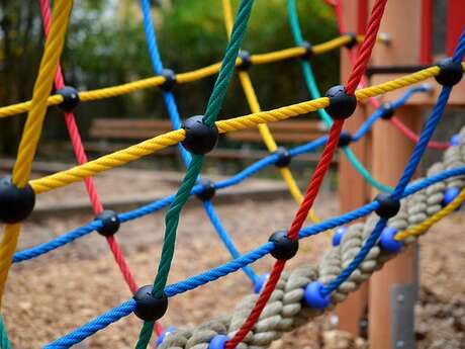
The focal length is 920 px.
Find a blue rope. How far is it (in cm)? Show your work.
Pixel: (195, 190)
Opposite edges: (13, 260), (420, 87)
Size in the image = sqrt((420 - 13)^2 + (260 - 87)^2) = 442 px
Real size ≈ 104.6 cm
Depth = focal length * real size / size in the image = 920 * 104.6 / 442 = 217.7 cm
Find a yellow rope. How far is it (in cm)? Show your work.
Pixel: (221, 126)
Opposite edges: (30, 181), (464, 66)
Size in the image = sqrt((464 - 30)^2 + (181 - 66)^2) = 449 px
Real size ≈ 73.7 cm
Depth = focal length * real size / size in the image = 920 * 73.7 / 449 = 151.0 cm
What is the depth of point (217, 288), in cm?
306.2
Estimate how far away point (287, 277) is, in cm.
191.0
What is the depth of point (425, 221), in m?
1.976
